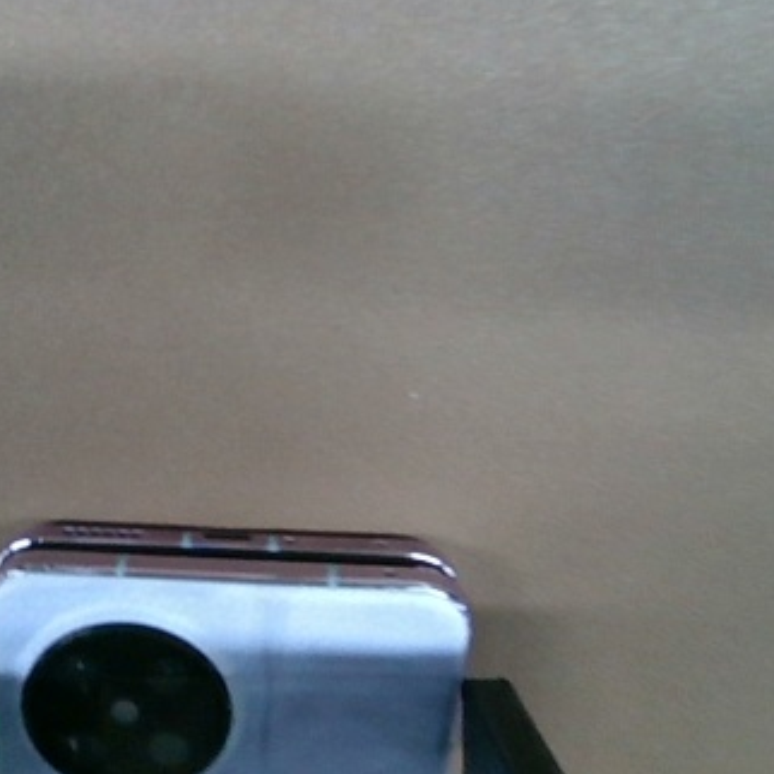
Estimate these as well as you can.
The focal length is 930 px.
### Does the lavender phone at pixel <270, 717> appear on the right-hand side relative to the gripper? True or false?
true

